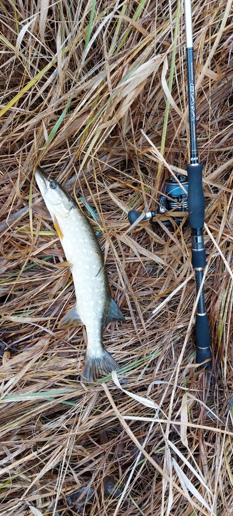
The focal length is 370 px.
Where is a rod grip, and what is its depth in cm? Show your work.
Position in the image: (195, 196)
Endpoints: (194, 165), (197, 227)
Span in pixels = √((197 - 194)² + (227 - 165)²) = 62 px
True span ≈ 9.7 cm
Distance = focal length × true span / span in pixels = 370 × 9.7 / 62 = 57.9 cm
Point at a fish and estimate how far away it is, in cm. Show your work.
Position in the image: (82, 276)
Endpoints: (37, 166), (107, 373)
Span in pixels = √((107 - 37)² + (373 - 166)²) = 219 px
True span ≈ 37.9 cm
Distance = focal length × true span / span in pixels = 370 × 37.9 / 219 = 64.0 cm
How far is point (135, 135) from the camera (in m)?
0.68
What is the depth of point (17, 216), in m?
0.67
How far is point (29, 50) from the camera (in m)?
0.64
